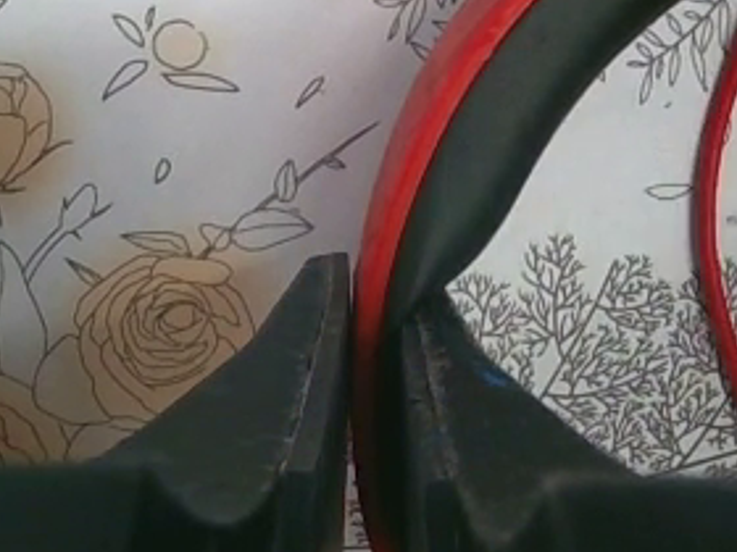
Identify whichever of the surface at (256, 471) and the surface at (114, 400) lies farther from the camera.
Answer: surface at (114, 400)
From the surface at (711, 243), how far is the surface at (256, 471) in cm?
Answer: 11.0
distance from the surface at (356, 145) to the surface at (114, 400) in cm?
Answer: 5.3
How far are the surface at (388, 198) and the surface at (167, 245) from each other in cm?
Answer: 5.0
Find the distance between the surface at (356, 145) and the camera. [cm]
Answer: 15.7
